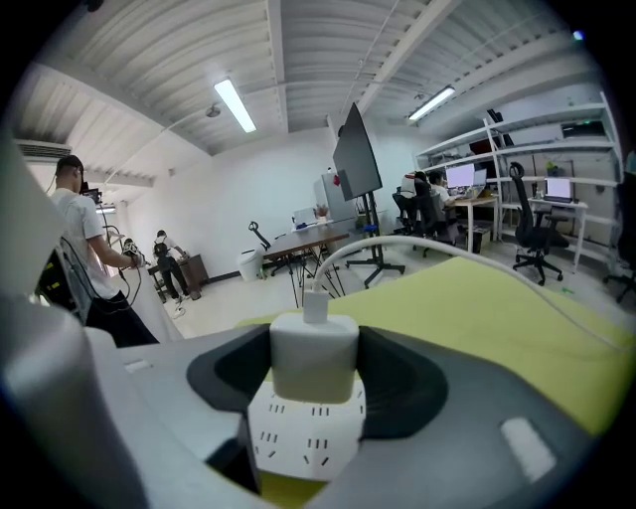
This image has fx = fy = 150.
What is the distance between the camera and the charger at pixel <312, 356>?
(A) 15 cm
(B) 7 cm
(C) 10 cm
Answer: (B) 7 cm
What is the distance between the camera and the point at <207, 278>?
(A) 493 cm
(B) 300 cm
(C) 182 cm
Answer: (B) 300 cm
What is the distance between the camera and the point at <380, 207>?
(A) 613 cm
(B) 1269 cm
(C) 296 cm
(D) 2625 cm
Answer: (C) 296 cm
